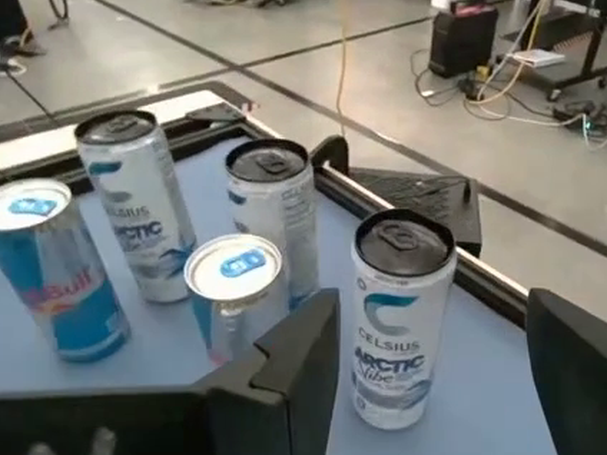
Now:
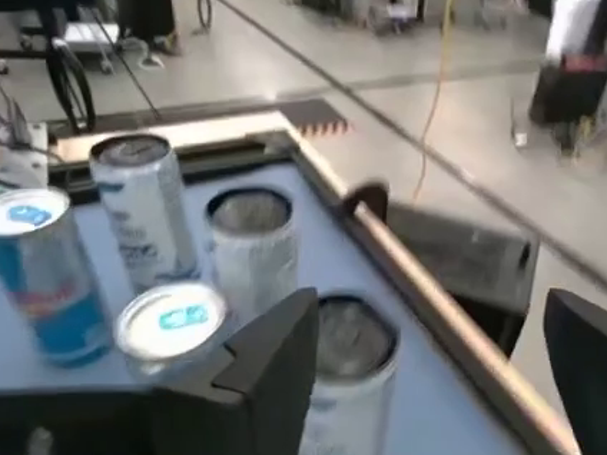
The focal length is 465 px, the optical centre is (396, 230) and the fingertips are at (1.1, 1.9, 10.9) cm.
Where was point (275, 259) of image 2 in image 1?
[300, 206]
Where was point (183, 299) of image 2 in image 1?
[236, 248]
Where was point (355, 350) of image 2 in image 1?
[418, 254]
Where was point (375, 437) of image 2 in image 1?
[439, 334]
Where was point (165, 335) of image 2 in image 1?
[231, 280]
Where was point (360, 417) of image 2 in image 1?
[430, 311]
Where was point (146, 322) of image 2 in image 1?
[208, 272]
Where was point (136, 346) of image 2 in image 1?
[211, 295]
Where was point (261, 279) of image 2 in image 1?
[291, 227]
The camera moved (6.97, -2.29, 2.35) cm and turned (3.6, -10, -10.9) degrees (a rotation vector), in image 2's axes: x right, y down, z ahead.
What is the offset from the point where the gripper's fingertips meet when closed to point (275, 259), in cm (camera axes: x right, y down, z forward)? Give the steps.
Match in image 1: (300, 206)
Lens distortion: small
Without the rotation = (300, 206) rotated by (-3.6, 10, 10.9) degrees = (385, 226)
Disparity in x = 385 - 275 = 110 px
Pixels from centre = 385 - 396 = -11 px
Depth = (focal length * move right - pixels from centre * move ahead) / disparity = (465 * 6.97 - (-11) * 2.35) / 110 = (3241.05 - (-25.85)) / 110 = 3266.9 / 110 = 29.7 cm
Right of the camera = (x - centre x) * depth / focal length = (275 - 396) * 29.7 / 465 = -7.7 cm
Down from the camera = (y - centre y) * depth / focal length = (259 - 230) * 29.7 / 465 = 1.9 cm
From the fingertips = (right, down, depth) - fingertips = (-7.7, 1.9, 29.7) - (1.1, 1.9, 10.9) = (-8.8, 0.0, 18.8) cm
Between the fingers? no
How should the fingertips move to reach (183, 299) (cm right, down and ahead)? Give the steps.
Match in image 1: (236, 248)
Lens distortion: small
Without the rotation = (236, 248) rotated by (-3.6, 10, 10.9) degrees = (319, 254)
Disparity in x = 319 - 183 = 136 px
Pixels from centre = 319 - 396 = -77 px
Depth = (focal length * move right - pixels from centre * move ahead) / disparity = (465 * 6.97 - (-77) * 2.35) / 136 = (3241.05 - (-180.95)) / 136 = 3422 / 136 = 25.2 cm
Right of the camera = (x - centre x) * depth / focal length = (183 - 396) * 25.2 / 465 = -11.5 cm
Down from the camera = (y - centre y) * depth / focal length = (299 - 230) * 25.2 / 465 = 3.7 cm
From the fingertips = (right, down, depth) - fingertips = (-11.5, 3.7, 25.2) - (1.1, 1.9, 10.9) = (-12.6, 1.8, 14.3) cm
Between the fingers? no
